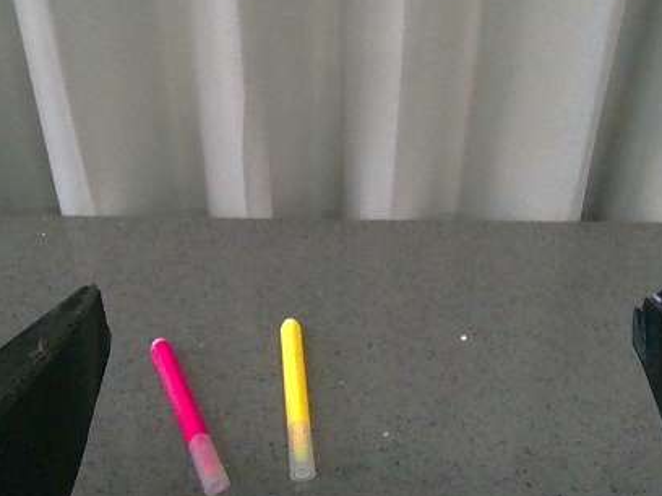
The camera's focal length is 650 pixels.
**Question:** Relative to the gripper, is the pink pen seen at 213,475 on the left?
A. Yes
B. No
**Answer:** A. Yes

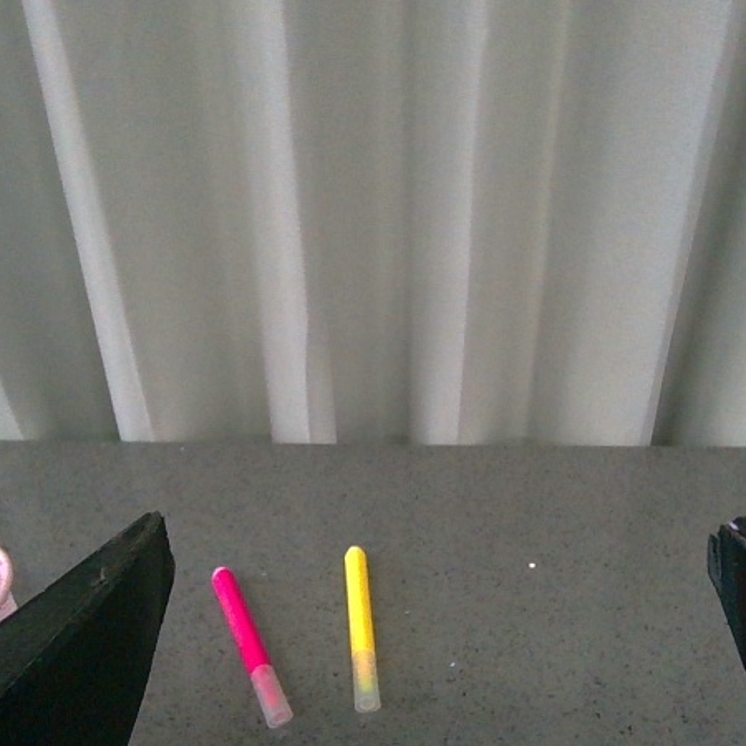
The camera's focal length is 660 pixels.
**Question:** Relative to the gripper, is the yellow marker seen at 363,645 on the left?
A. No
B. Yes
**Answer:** B. Yes

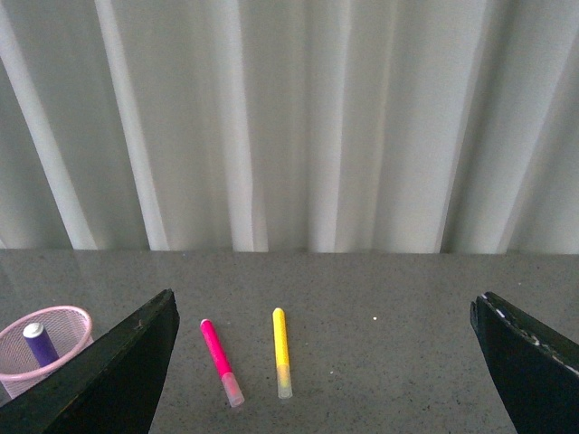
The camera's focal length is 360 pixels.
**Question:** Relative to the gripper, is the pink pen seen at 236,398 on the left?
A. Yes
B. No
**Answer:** A. Yes

